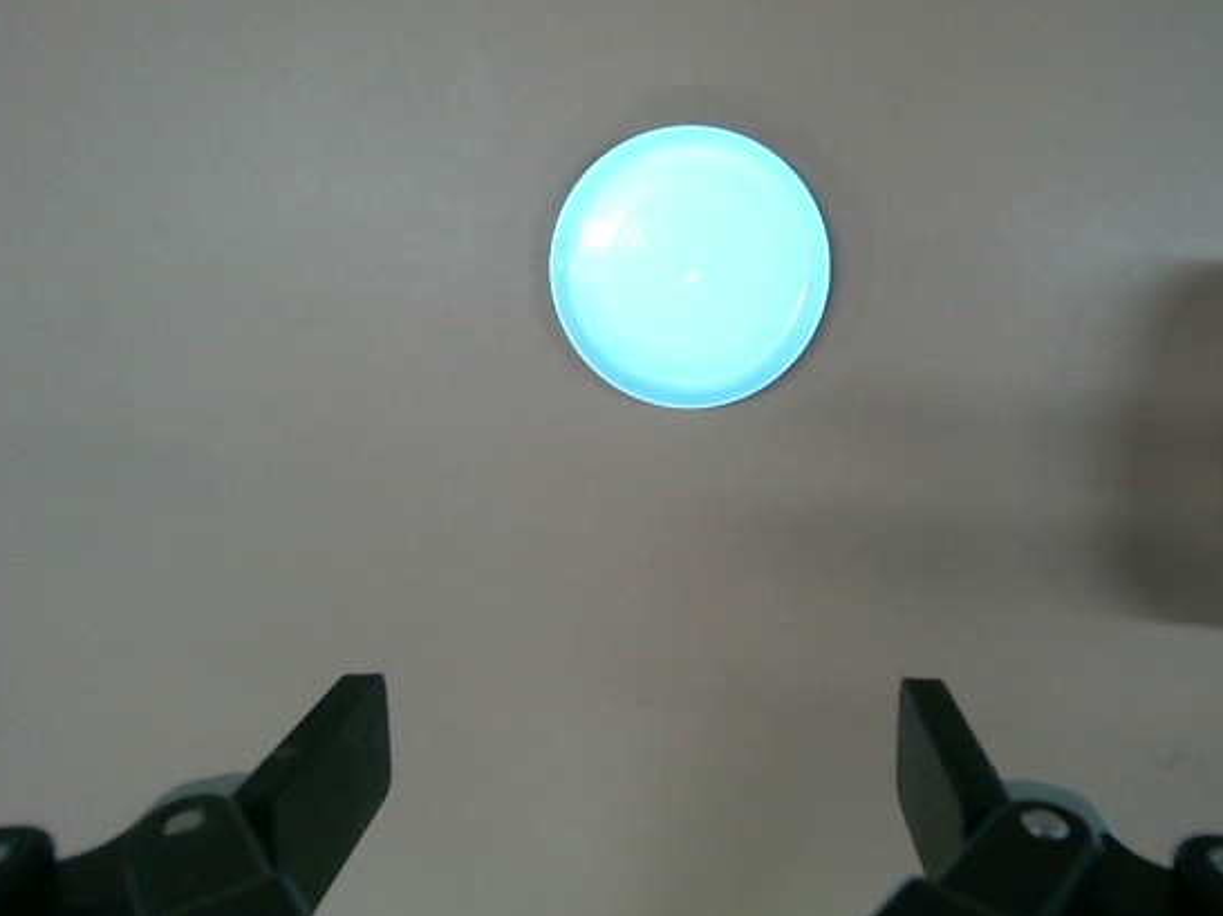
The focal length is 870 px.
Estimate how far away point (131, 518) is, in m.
0.62
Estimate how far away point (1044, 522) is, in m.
0.61
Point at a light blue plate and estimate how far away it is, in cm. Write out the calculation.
Position in the image: (686, 245)
Endpoints: (549, 266), (829, 266)
Size in pixels = 829 − 549 = 280 px
Actual size ≈ 18.6 cm
Distance = focal length × actual size ÷ size in pixels = 870 × 18.6 ÷ 280 = 57.8 cm
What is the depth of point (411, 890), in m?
0.65
